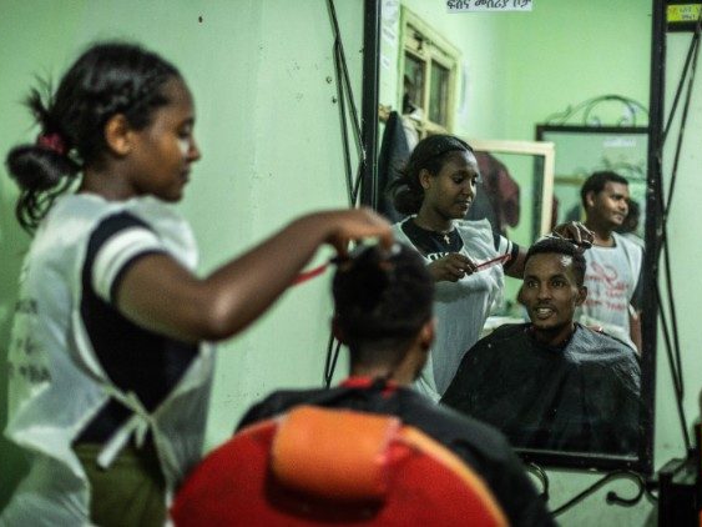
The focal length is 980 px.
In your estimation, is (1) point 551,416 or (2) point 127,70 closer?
(2) point 127,70

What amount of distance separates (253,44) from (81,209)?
113 cm

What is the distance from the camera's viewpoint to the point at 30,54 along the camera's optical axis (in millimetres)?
1933

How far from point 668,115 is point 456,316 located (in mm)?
723

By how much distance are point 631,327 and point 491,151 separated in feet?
1.85

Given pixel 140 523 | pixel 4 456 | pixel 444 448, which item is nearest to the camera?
pixel 444 448

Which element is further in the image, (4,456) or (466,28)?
(466,28)

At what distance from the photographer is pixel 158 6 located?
2132mm

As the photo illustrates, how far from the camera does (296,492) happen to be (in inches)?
45.1

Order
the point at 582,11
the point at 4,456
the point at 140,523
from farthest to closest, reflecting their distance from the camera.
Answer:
the point at 582,11
the point at 4,456
the point at 140,523

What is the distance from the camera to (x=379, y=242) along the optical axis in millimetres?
1257

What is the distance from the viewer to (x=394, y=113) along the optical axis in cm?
263

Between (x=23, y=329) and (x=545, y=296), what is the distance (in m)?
1.40

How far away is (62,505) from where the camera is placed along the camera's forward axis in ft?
4.52

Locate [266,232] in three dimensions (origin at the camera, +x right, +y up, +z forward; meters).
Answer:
(-0.20, 0.07, 2.36)

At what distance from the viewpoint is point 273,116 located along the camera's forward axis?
2376 millimetres

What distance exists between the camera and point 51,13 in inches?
76.8

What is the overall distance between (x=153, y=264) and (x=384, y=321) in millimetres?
321

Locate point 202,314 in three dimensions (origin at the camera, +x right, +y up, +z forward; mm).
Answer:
(-163, -56, 1086)

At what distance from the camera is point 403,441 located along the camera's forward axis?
110cm

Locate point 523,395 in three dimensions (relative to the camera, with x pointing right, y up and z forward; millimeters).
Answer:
(446, -341, 2530)

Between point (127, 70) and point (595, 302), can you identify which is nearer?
point (127, 70)

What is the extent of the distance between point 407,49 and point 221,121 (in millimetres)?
627
